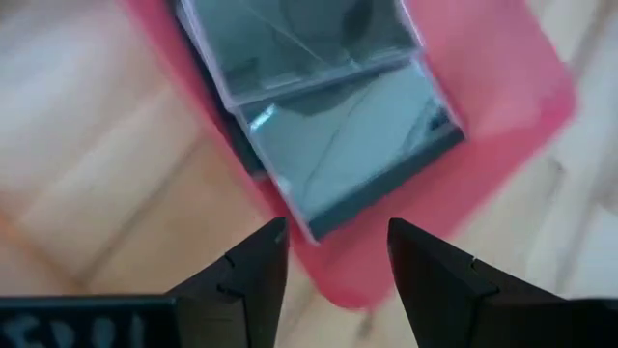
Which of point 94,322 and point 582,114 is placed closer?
point 94,322

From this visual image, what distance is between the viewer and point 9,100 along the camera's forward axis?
17.0 centimetres

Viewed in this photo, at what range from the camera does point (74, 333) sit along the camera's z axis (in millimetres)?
35

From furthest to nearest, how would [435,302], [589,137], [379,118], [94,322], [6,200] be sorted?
[589,137], [379,118], [6,200], [435,302], [94,322]

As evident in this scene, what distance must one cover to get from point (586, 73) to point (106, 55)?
44.4cm

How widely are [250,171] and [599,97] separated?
1.246 ft

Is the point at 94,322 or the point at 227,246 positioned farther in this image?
the point at 227,246

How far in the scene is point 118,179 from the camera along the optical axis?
181 millimetres

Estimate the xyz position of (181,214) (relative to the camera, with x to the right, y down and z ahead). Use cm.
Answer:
(-7.9, 2.2, 18.8)

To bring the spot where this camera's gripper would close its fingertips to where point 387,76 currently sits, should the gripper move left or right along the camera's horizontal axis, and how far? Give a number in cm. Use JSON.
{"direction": "right", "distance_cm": 4.7}

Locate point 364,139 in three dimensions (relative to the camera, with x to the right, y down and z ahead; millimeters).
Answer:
(37, -26, 217)

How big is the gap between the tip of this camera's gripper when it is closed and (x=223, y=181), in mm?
113

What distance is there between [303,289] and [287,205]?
0.056 meters

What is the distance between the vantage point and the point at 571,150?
0.301m

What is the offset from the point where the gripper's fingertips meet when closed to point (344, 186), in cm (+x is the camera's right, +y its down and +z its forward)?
(1.1, -1.3, 9.6)

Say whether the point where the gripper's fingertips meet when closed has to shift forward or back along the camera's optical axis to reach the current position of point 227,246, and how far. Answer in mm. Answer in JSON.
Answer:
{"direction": "forward", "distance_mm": 83}

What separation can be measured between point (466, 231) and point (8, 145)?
0.303 meters

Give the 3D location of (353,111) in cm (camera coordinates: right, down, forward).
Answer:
(2.9, -4.6, 21.9)

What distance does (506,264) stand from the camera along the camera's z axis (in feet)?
0.830

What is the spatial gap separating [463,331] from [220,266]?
53 millimetres

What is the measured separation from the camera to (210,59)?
0.632 ft

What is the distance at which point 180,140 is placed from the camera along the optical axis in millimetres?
195

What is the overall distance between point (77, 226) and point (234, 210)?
85 millimetres

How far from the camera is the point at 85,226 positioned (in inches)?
6.74

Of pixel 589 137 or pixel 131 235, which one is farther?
pixel 589 137

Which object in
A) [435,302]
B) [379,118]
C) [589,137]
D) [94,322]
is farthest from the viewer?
[589,137]

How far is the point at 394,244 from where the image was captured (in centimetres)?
10.0
